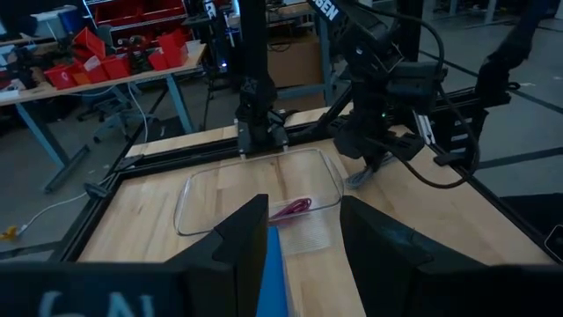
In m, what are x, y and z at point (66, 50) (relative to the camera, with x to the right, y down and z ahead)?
(-1.692, -0.861, 2.194)

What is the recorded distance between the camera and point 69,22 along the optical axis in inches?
140.78

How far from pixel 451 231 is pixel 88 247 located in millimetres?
644

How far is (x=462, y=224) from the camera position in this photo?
1.478 feet

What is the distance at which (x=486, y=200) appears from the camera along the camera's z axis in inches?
19.04

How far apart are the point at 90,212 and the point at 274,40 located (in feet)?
6.51

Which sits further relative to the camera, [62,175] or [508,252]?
[62,175]

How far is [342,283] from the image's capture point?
0.40 metres

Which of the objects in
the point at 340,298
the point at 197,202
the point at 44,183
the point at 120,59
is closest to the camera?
the point at 340,298

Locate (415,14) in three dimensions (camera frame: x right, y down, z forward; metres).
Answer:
(0.276, -0.306, 0.589)

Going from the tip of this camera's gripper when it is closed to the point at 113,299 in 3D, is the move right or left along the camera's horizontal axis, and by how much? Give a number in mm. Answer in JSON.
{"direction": "left", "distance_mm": 31}

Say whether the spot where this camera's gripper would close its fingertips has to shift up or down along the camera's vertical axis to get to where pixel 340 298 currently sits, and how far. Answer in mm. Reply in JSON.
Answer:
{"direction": "down", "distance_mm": 167}

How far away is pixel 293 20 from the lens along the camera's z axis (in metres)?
2.31

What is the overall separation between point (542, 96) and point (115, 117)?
166.97 inches

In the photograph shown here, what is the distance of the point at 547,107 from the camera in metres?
2.30

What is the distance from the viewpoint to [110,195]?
65.4 cm

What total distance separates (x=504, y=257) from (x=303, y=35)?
2245mm

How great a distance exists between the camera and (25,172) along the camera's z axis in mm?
2833

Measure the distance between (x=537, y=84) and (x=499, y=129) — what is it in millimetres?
1034

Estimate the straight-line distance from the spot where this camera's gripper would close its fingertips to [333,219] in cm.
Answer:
40.9

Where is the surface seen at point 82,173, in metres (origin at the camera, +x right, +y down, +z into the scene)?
(-1.882, 0.119, 2.638)

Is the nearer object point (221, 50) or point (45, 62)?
point (45, 62)

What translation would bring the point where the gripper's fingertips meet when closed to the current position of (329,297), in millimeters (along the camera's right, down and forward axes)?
(53, 167, 279)

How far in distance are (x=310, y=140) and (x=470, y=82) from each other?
2935 mm

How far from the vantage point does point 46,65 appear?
2.17 metres

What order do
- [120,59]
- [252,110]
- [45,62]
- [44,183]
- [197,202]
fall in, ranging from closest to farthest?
[197,202] < [252,110] < [120,59] < [45,62] < [44,183]

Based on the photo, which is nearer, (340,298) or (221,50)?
(340,298)
